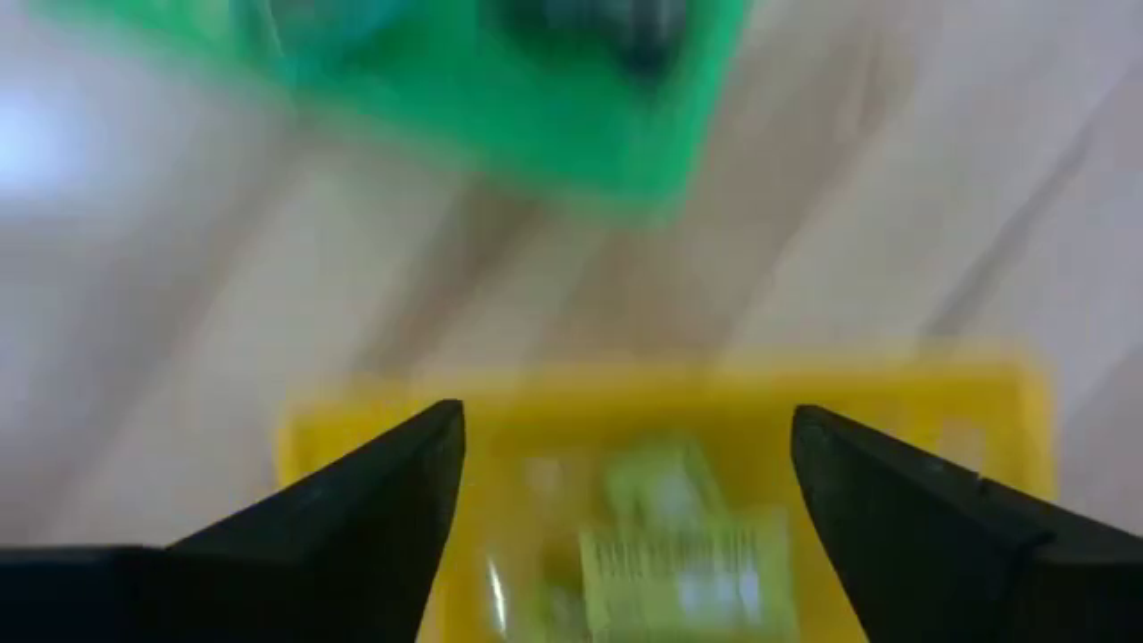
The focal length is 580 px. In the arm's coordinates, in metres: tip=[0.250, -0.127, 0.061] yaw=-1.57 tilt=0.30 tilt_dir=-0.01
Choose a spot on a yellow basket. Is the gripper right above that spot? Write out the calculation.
Yellow basket: pixel (715, 383)
Going straight down, the gripper lands at: (612, 382)
Offset right in the picture: about 0.029 m
Offset up in the picture: about 0.000 m
Picture right, in the arm's axes = (cos(yaw), sin(yaw)) = (cos(-1.57), sin(-1.57)) = (0.001, -1.000)
Picture up, in the arm's axes = (-sin(yaw), cos(yaw)) = (1.000, 0.001)
Move = offset right * picture right + offset up * picture up = 0.029 * (0.001, -1.000) + 0.000 * (1.000, 0.001) = (0.000, -0.029) m
New position = tip + move = (0.250, -0.127) + (0.000, -0.029) = (0.250, -0.156) m
Length of the move = sqrt(0.000^2 + (-0.029)^2) = 0.029 m
Lined up (within 0.02 m)? 0.029 >= 0.02, so no
